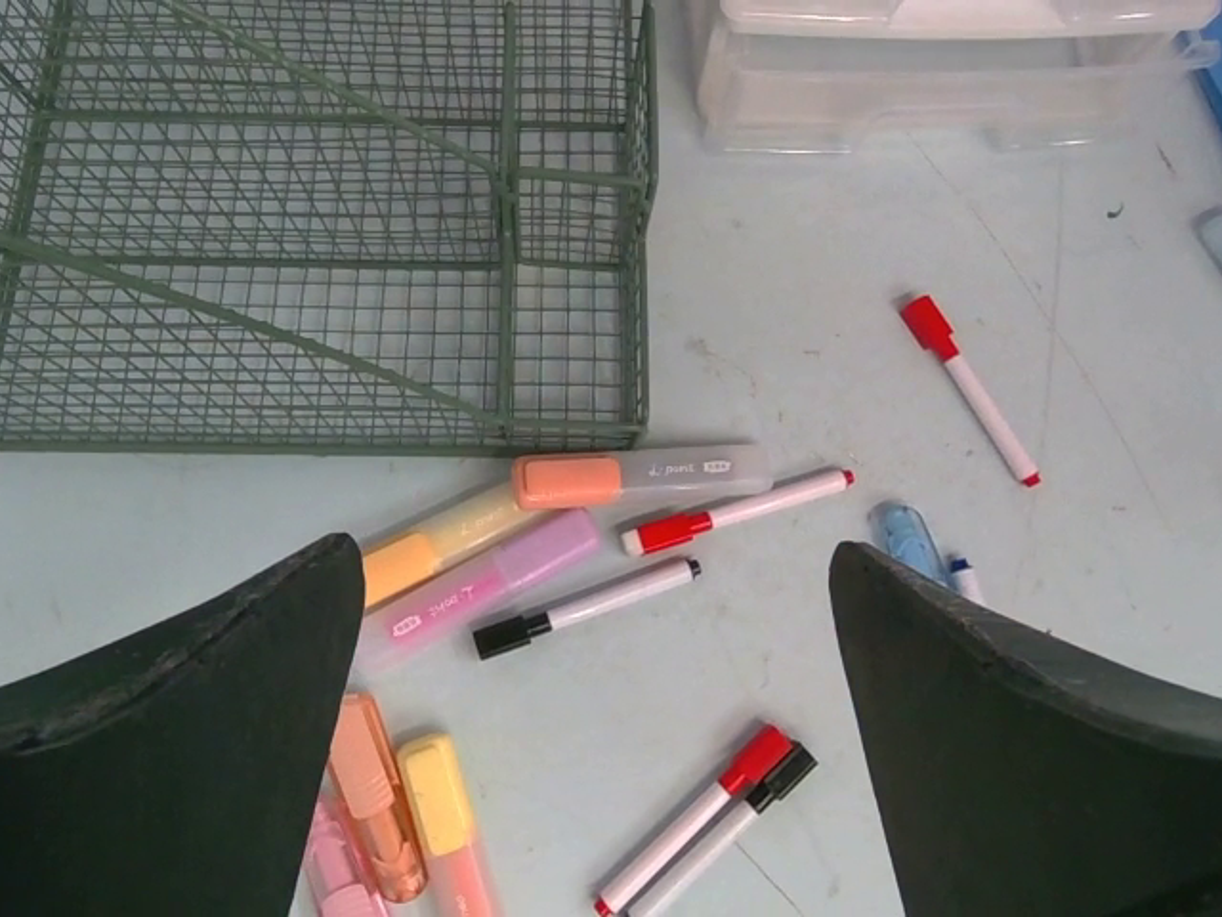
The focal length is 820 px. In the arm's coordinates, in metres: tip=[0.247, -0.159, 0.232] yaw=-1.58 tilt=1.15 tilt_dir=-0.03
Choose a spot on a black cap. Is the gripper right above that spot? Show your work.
Black cap: at (508, 635)
Where the gripper would land: (574, 634)
Error right in the picture ~ -0.029 m
Error up in the picture ~ -0.001 m
Picture right, in the arm's axes = (cos(yaw), sin(yaw)) = (cos(-1.58), sin(-1.58)) = (-0.009, -1.000)
Picture up, in the arm's axes = (-sin(yaw), cos(yaw)) = (1.000, -0.009)
Move = error right * picture right + error up * picture up = -0.029 * (-0.009, -1.000) + (-0.001) * (1.000, -0.009) = (-0.001, 0.029) m
Goal = tip + move = (0.247, -0.159) + (-0.001, 0.029) = (0.246, -0.130) m
Distance to move = sqrt((-0.001)**2 + 0.029**2) = 0.029 m
Lined up (within 0.02 m)? 0.029 >= 0.02, so no
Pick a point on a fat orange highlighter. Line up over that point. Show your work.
Fat orange highlighter: at (694, 472)
Where the gripper would land: (574, 634)
Error right in the picture ~ 0.052 m
Error up in the picture ~ 0.070 m
Picture right, in the arm's axes = (cos(yaw), sin(yaw)) = (cos(-1.58), sin(-1.58)) = (-0.009, -1.000)
Picture up, in the arm's axes = (-sin(yaw), cos(yaw)) = (1.000, -0.009)
Move = error right * picture right + error up * picture up = 0.052 * (-0.009, -1.000) + 0.070 * (1.000, -0.009) = (0.070, -0.053) m
Goal = tip + move = (0.247, -0.159) + (0.070, -0.053) = (0.317, -0.212) m
Distance to move = sqrt(0.070**2 + (-0.053)**2) = 0.088 m
Already lined up (within 0.02 m)? 0.088 >= 0.02, so no
